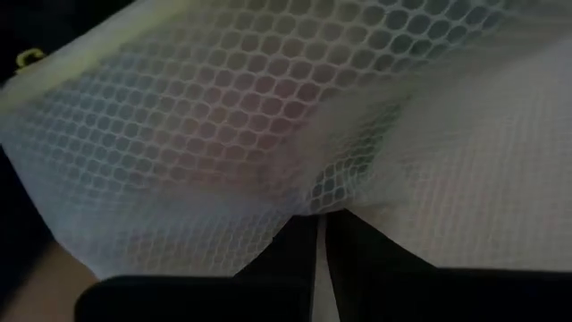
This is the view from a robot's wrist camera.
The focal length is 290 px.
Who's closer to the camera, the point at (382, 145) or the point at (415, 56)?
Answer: The point at (415, 56)
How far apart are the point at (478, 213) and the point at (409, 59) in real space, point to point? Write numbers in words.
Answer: Seventy millimetres
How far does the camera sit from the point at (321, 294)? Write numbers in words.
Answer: One hundred four millimetres
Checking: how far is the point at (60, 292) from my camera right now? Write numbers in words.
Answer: One hundred eighteen millimetres
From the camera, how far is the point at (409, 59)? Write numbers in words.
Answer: Eighty-eight millimetres
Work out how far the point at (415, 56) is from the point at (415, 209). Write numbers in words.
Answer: Sixty millimetres
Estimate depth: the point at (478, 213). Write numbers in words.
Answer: One hundred fifteen millimetres
